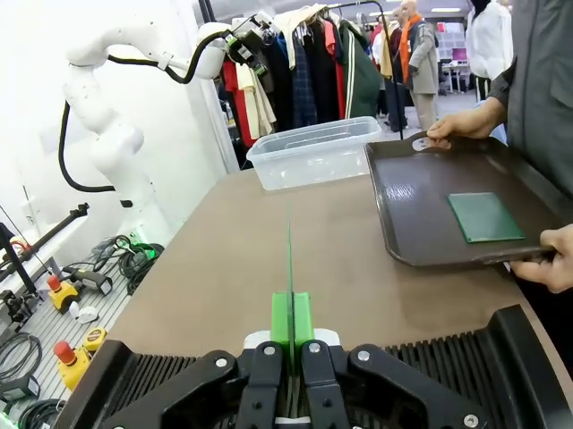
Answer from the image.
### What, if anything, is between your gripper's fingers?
A thin green item, seen edge-on

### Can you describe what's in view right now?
A brown table has a clear plastic bin at its far end, a person on the right holds a dark tray over it, and a white robot arm and a rack of clothes are in the background.

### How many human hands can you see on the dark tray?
Two hands

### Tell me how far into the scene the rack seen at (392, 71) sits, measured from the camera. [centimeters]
301

